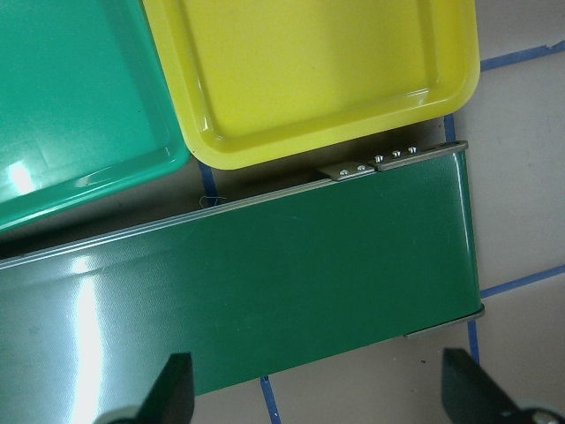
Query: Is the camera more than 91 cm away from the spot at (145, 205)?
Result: no
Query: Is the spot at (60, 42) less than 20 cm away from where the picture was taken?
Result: no
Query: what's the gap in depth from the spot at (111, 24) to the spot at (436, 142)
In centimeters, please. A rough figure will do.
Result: 7 cm
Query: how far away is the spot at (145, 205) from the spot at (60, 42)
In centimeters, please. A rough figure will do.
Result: 15 cm
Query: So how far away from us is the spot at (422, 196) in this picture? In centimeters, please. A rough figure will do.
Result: 34 cm
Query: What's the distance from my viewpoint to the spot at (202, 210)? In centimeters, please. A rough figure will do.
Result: 33 cm
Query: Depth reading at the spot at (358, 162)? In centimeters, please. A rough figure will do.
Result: 36 cm
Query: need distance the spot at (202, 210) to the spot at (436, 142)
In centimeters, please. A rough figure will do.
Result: 24 cm
